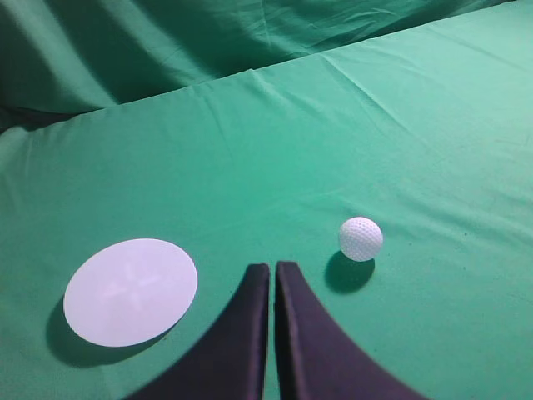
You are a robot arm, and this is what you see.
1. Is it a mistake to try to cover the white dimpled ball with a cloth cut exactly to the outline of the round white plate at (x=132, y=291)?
no
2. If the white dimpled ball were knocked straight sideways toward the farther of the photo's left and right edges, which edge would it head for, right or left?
left
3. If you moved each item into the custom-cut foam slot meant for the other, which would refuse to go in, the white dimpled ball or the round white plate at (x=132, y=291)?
the round white plate
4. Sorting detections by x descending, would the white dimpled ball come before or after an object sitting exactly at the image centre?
before
